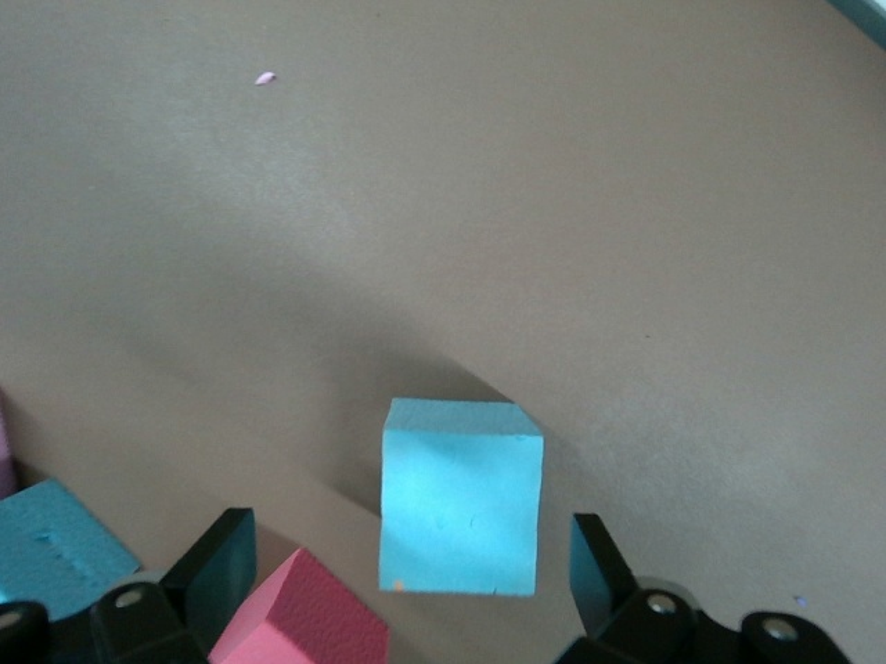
fingers closest to the light blue block at column 460, row 459 or the pink block at column 302, row 616 = the light blue block
